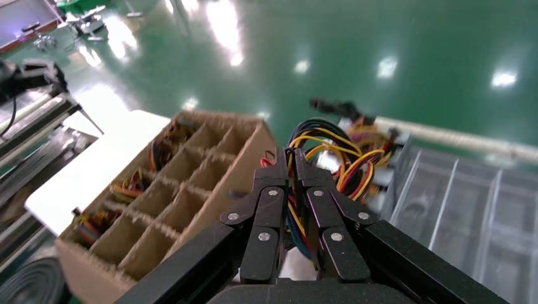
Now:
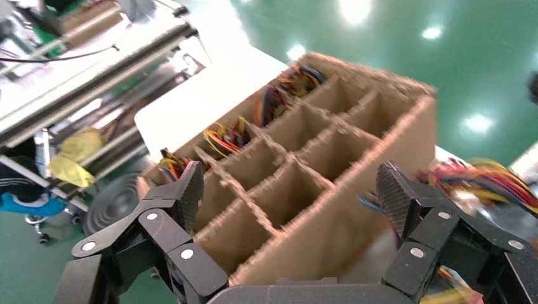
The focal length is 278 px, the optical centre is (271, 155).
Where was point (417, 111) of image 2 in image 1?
[253, 134]
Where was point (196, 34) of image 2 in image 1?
[80, 109]
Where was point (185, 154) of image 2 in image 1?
[96, 208]
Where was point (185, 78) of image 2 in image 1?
[75, 152]
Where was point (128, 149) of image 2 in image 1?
[21, 241]
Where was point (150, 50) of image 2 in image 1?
[29, 134]
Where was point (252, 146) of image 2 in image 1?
[151, 187]
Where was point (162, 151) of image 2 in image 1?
[74, 211]
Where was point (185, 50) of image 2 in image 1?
[69, 126]
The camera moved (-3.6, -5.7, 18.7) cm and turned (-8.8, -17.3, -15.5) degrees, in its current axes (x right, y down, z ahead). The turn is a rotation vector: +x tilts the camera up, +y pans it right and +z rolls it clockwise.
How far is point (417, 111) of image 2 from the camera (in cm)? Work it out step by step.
Same point in image 1: (253, 134)
Lens distortion: small
Corrected for the turn = (253, 134) rotated by (8.8, 17.3, 15.5) degrees = (351, 97)
Parallax in x = 351 − 417 = -66 px
Pixels from centre = 351 − 271 = 80 px
Depth = (focal length × move right − pixels from centre × move ahead) / parallax = (278 × (-3.6) − 80 × 18.7) / (-66) = (-1000.8 − 1496) / (-66) = -2496.8 / (-66) = 37.8 cm
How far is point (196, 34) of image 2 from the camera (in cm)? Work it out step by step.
Same point in image 1: (80, 109)
Lens distortion: small
Corrected for the turn = (80, 109) rotated by (8.8, 17.3, 15.5) degrees = (200, 38)
Parallax in x = 200 − 196 = 4 px, too small to triangulate
Estimated depth ≈ 143.4 cm
